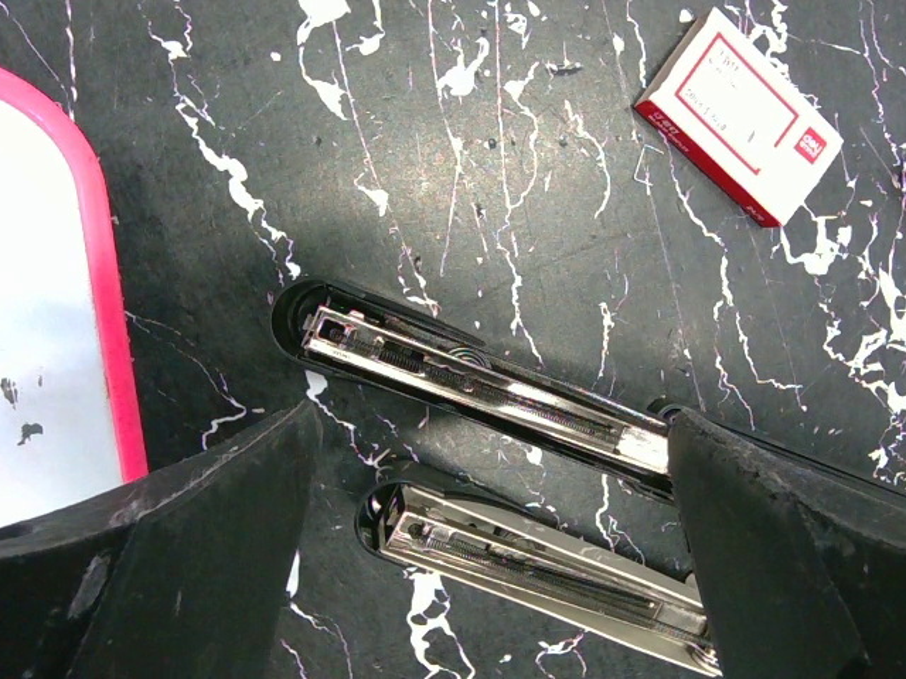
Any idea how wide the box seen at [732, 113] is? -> 4.1 cm
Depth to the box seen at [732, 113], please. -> 20.8 cm
